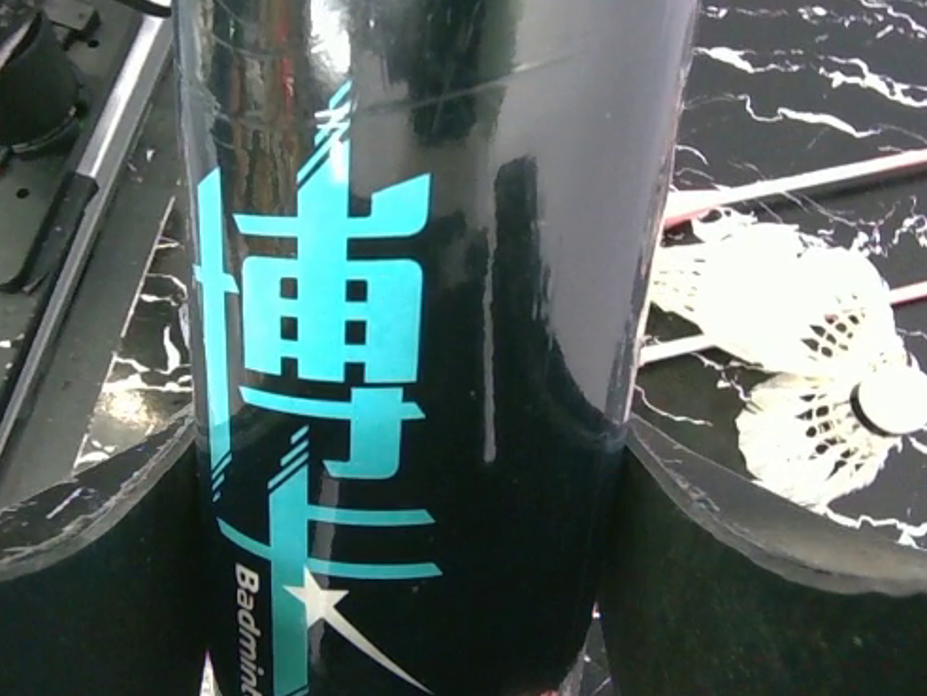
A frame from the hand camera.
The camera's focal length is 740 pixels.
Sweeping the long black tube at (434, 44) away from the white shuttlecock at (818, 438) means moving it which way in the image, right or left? Left.
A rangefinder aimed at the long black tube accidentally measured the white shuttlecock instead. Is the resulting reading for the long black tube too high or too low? Too high.
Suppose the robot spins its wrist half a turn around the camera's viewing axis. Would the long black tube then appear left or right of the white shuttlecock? Right.
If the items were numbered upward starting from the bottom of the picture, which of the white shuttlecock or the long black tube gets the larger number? The long black tube.
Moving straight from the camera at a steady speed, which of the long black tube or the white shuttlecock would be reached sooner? The long black tube.
